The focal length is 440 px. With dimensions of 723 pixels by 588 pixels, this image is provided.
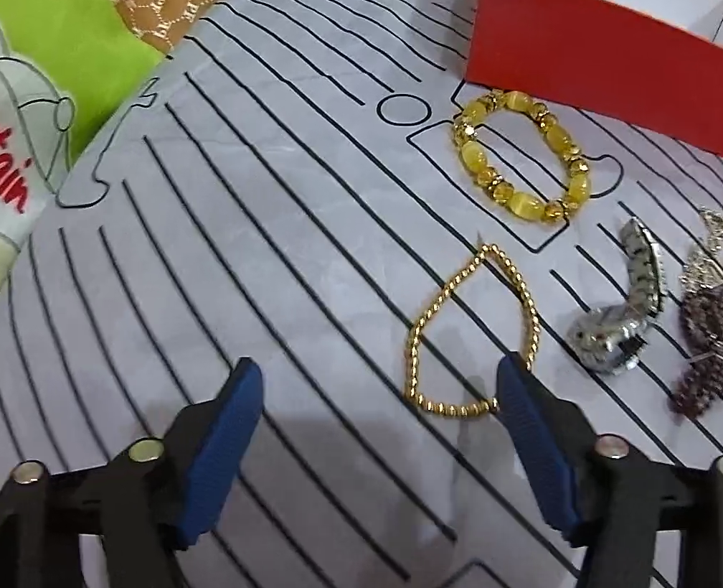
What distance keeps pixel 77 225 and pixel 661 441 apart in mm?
249

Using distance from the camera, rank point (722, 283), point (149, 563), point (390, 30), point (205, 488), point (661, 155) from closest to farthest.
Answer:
point (149, 563)
point (205, 488)
point (722, 283)
point (661, 155)
point (390, 30)

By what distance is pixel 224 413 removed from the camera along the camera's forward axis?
0.09 meters

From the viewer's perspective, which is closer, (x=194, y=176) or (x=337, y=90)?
(x=194, y=176)

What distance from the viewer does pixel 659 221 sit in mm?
166

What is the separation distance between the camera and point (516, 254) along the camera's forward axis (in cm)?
15.9

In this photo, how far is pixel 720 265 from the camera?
6.06 inches

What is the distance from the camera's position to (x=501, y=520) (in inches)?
4.64

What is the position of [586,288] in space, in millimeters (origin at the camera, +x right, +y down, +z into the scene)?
(85, -1, 153)

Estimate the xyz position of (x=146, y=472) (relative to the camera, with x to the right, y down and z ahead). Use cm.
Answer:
(-3.9, 3.4, 7.0)

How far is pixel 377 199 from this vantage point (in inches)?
6.67

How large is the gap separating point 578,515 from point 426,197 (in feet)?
0.43

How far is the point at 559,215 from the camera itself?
163 millimetres

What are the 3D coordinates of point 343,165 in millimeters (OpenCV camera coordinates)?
(-8, -53, 177)

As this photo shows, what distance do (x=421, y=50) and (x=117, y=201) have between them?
7.00 inches

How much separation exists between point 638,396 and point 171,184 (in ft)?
0.67

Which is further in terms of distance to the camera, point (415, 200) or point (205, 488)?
point (415, 200)

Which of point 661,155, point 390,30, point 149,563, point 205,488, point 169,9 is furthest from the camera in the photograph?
point 169,9

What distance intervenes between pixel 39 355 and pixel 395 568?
0.15 m

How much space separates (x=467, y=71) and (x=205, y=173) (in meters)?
0.14

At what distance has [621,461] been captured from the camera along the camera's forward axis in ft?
0.23

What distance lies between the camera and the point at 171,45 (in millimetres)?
297
